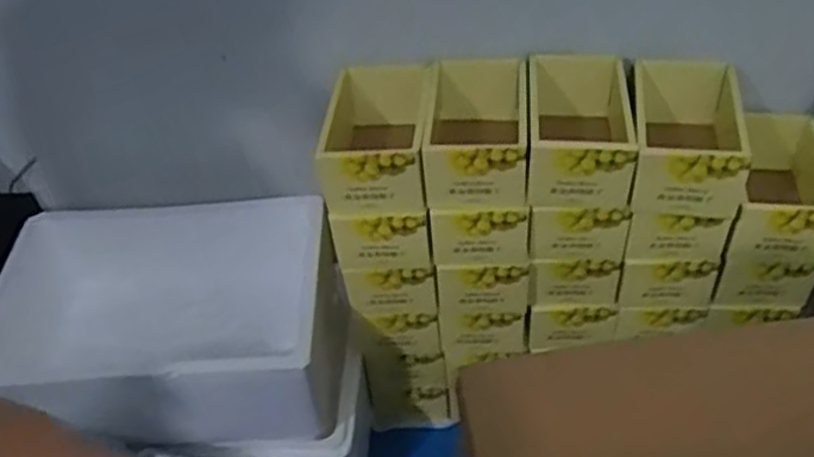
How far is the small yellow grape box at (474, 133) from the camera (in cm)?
113.2
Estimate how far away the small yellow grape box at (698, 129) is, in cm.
110.5
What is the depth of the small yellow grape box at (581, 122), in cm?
111.1
